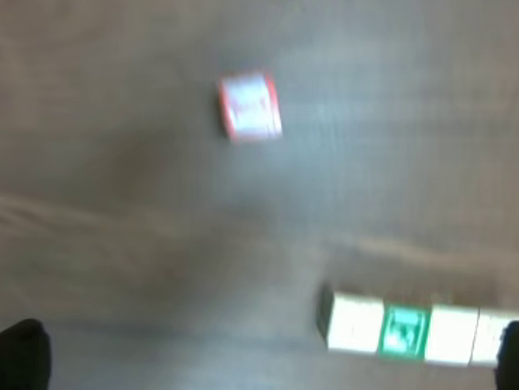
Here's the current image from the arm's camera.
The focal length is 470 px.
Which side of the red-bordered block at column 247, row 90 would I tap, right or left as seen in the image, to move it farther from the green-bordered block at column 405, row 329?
Right
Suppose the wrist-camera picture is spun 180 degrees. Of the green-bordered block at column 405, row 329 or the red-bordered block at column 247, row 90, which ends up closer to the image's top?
The green-bordered block
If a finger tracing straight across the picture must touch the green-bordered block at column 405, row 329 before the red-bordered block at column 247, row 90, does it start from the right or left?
Right
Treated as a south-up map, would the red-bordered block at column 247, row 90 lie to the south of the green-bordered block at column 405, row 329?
Yes
